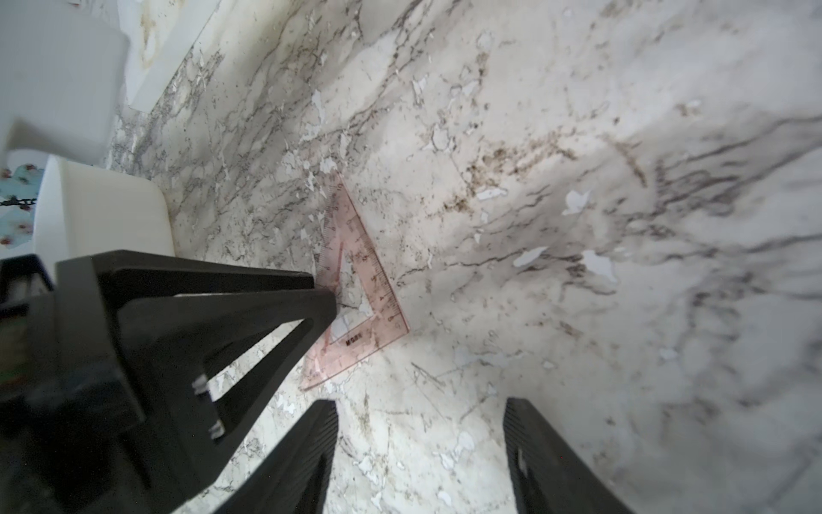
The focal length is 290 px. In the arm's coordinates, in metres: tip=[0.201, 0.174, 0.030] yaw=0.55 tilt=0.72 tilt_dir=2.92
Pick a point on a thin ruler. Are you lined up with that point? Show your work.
Thin ruler: at (335, 354)
Spot straight below the gripper: (450, 388)
Error right in the image: about -0.067 m
Error up in the image: about 0.001 m
Image right, in the arm's axes = (cos(yaw), sin(yaw)) = (cos(0.55), sin(0.55)) = (0.853, 0.523)
Image up, in the arm's axes = (-sin(yaw), cos(yaw)) = (-0.523, 0.853)
Move = error right * image right + error up * image up = -0.067 * (0.853, 0.523) + 0.001 * (-0.523, 0.853) = (-0.058, -0.034) m
New position = tip + move = (0.201, 0.174) + (-0.058, -0.034) = (0.143, 0.140) m
Length of the move = sqrt((-0.058)^2 + (-0.034)^2) = 0.067 m
Lined up (within 0.02 m)? 0.067 >= 0.02, so no
